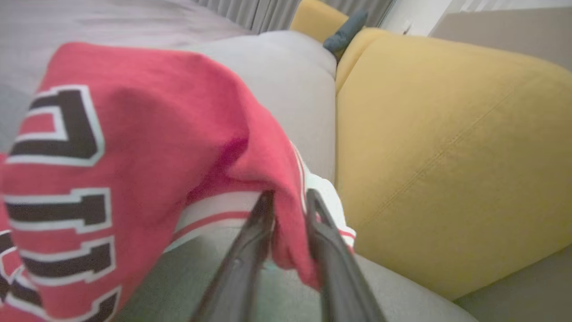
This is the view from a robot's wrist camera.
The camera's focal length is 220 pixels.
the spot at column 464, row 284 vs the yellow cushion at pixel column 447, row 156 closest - The yellow cushion at pixel column 447, row 156.
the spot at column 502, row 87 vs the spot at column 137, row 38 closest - The spot at column 502, row 87.
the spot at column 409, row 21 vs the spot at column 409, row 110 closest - The spot at column 409, row 110.
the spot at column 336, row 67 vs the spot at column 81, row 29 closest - The spot at column 81, row 29.
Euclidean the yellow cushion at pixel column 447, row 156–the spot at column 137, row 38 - 181 cm.
